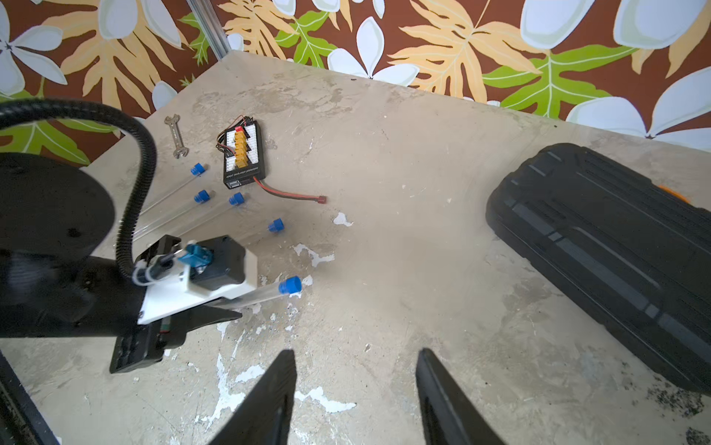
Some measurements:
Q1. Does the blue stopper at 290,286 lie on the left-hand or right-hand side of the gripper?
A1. left

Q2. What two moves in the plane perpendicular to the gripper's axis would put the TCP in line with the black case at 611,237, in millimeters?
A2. 254 millimeters to the right / 36 millimeters down

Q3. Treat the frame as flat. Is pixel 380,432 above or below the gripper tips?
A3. below

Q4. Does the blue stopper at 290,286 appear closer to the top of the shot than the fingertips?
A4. yes

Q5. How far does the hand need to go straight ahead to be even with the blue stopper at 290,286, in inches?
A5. 5.5 inches

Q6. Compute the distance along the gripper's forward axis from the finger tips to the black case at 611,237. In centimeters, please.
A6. 15.5 centimeters

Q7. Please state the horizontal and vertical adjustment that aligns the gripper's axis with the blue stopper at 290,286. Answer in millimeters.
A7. 68 millimeters to the left / 83 millimeters down

